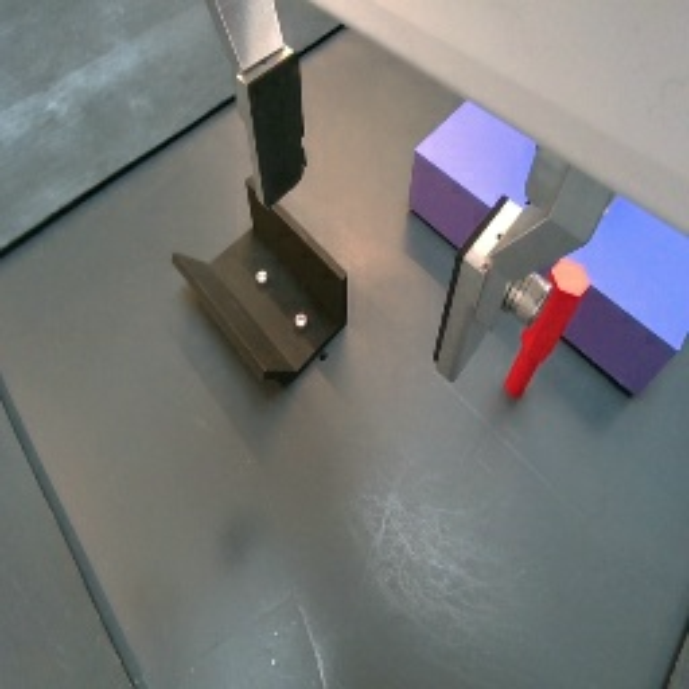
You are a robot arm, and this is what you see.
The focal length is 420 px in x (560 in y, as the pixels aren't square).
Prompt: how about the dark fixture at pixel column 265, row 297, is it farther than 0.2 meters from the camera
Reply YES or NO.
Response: YES.

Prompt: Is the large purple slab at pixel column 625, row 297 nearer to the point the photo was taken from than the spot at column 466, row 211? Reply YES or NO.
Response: YES.

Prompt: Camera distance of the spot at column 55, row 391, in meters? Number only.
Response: 0.330

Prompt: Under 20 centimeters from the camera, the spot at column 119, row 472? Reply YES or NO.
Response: NO.

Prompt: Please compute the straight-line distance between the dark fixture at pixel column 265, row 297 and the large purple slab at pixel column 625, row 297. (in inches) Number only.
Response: 10.9

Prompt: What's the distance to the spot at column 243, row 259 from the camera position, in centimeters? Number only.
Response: 38.0

